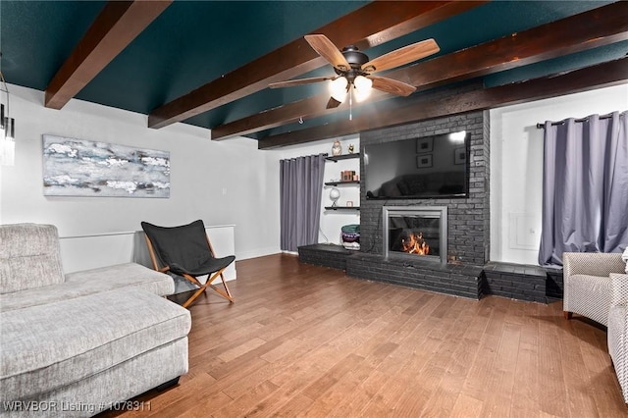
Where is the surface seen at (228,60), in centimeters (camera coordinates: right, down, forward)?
(-81, -140, 273)

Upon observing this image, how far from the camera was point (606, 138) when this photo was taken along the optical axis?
3102mm

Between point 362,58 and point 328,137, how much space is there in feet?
9.14

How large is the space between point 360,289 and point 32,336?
9.83 ft

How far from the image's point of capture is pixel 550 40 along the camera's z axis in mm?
2178

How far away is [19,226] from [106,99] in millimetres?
2025

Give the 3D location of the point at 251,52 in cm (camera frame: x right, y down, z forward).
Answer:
(-56, -140, 260)

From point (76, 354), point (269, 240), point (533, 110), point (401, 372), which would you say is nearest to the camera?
point (76, 354)

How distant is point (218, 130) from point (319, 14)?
3.44 m

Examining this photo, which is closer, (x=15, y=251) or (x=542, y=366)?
(x=542, y=366)

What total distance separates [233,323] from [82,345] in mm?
1393

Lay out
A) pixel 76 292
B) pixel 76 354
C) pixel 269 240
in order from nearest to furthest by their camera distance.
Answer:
pixel 76 354
pixel 76 292
pixel 269 240

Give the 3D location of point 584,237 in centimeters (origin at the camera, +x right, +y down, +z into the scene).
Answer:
(302, 32, 325)

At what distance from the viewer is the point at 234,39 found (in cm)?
240

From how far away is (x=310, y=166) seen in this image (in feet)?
18.8

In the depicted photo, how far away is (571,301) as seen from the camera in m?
2.61

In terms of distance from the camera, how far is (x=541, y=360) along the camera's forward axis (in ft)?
6.56

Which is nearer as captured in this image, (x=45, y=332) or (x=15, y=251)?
(x=45, y=332)

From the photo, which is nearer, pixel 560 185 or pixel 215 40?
pixel 215 40

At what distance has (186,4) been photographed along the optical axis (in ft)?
6.49

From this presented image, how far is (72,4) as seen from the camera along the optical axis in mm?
1998

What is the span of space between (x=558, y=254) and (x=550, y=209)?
1.74ft

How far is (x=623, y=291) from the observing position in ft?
6.12
